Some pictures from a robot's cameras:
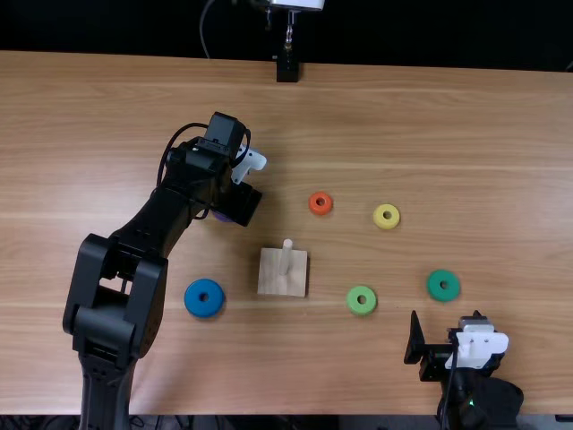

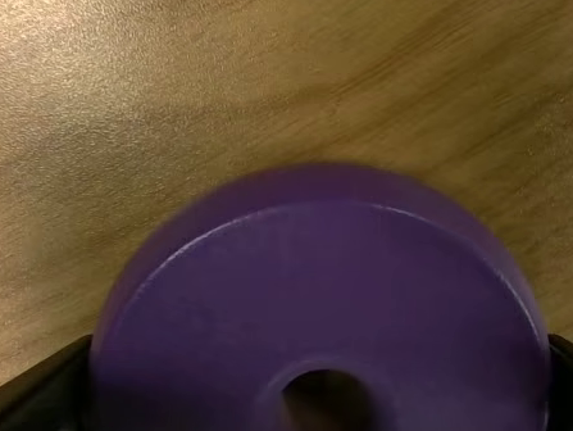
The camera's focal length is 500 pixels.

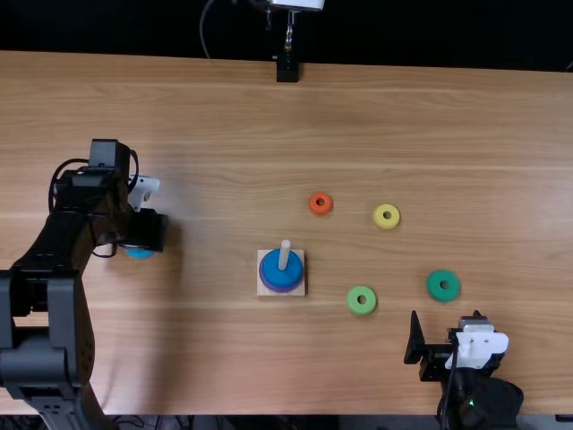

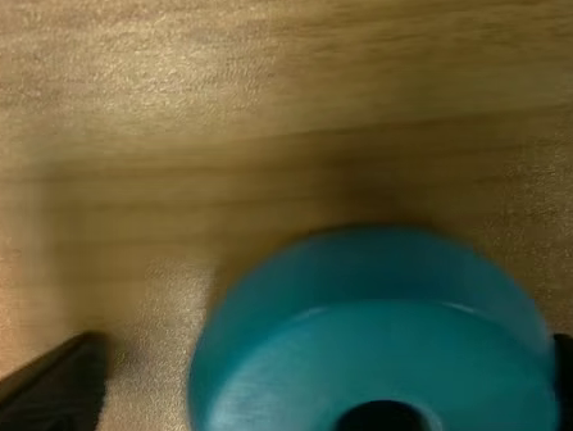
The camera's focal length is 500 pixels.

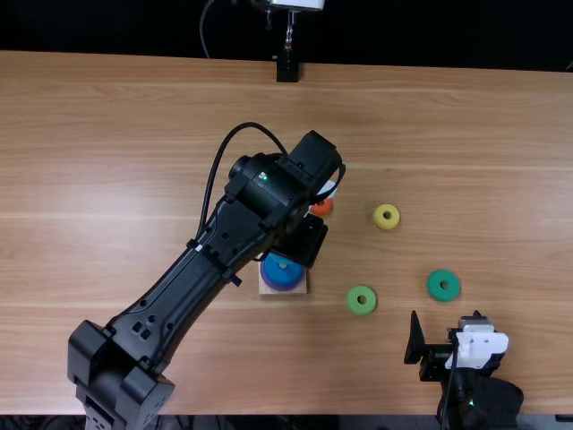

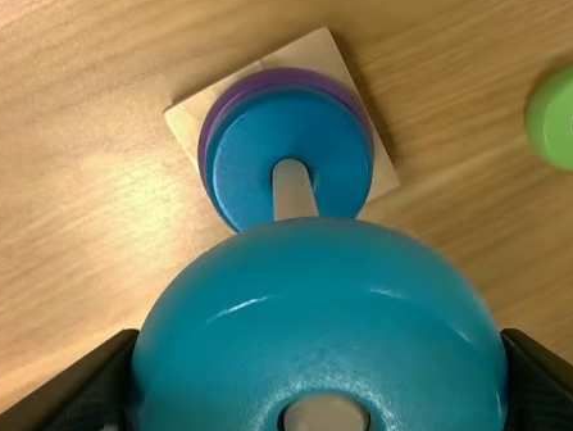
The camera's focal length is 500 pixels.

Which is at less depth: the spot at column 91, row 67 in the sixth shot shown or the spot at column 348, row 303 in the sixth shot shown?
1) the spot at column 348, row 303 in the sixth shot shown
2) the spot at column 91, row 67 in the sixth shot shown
1

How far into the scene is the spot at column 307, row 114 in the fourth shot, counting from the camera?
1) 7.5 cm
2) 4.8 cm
1

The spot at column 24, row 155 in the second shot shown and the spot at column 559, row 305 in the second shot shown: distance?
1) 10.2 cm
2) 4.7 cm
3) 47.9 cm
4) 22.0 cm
1

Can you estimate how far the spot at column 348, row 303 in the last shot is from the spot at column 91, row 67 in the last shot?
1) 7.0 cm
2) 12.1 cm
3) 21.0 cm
3

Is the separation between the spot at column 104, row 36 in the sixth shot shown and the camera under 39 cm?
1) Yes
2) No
1

